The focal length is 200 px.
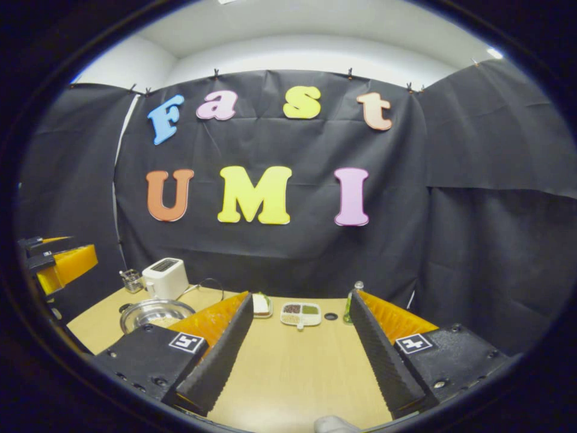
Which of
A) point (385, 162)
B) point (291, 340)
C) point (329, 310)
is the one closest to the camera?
point (291, 340)

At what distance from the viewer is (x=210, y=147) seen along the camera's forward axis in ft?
3.050

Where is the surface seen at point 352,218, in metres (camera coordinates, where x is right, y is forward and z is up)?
(0.308, 0.901, -0.011)

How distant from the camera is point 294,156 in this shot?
3.048ft

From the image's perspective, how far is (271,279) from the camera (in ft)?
3.099

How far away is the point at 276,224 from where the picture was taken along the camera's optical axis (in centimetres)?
93.7

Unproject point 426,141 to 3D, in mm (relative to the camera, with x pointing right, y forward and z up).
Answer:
(758, 803, 489)

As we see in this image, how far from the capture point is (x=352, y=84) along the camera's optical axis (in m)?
0.875

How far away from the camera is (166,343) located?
0.057 meters

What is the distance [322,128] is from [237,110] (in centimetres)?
49.2

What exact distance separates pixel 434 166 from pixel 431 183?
0.335 ft

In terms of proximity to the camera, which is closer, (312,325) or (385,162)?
(312,325)

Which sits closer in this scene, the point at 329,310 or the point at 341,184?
the point at 329,310

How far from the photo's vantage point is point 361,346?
46.2cm

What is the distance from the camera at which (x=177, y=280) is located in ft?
2.415

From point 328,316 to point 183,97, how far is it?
5.054ft

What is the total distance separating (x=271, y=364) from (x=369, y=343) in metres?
0.518

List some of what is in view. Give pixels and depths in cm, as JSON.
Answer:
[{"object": "pot", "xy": [155, 313], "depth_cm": 47.7}, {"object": "divided dish", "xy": [300, 313], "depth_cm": 67.4}]
